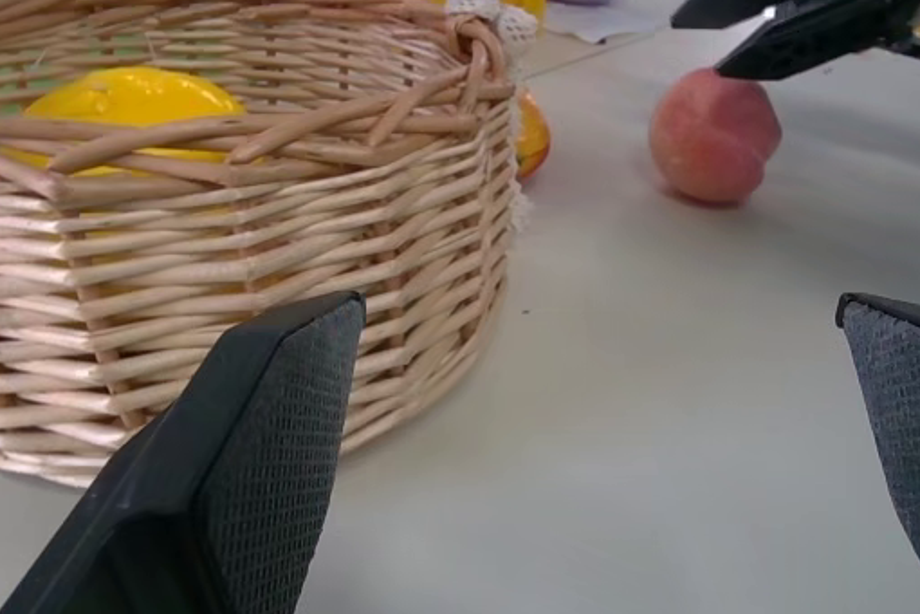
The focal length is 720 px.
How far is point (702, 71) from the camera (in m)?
0.352
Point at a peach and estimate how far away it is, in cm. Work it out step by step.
Position in the image: (715, 136)
Opposite edges: (691, 201), (733, 80)
Span in pixels = √((733 - 691)² + (201 - 80)²) = 128 px
Actual span ≈ 6.3 cm
Distance from the camera = focal length × actual span / span in pixels = 720 × 6.3 / 128 = 35.4 cm
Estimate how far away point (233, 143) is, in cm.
14.7
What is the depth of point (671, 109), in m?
0.351
